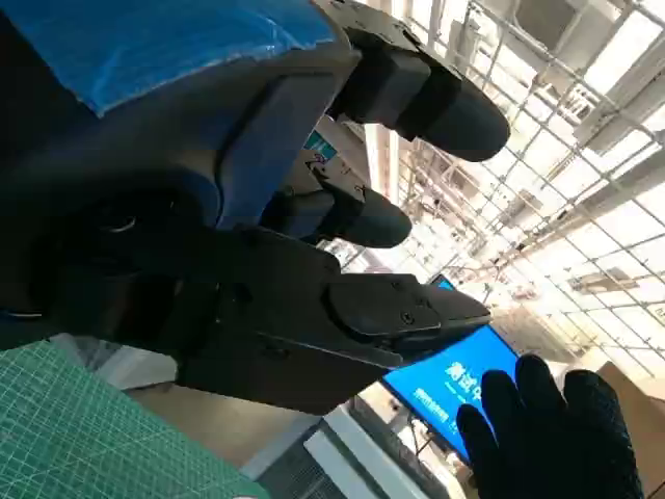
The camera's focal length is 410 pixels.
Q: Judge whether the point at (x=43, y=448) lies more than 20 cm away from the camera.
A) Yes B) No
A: A
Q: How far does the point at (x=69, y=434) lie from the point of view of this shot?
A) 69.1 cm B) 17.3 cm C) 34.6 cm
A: C
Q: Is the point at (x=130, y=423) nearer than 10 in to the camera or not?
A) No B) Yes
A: A
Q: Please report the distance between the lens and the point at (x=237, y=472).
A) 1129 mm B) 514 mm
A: B
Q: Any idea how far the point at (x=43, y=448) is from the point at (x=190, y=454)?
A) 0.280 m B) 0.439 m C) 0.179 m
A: C
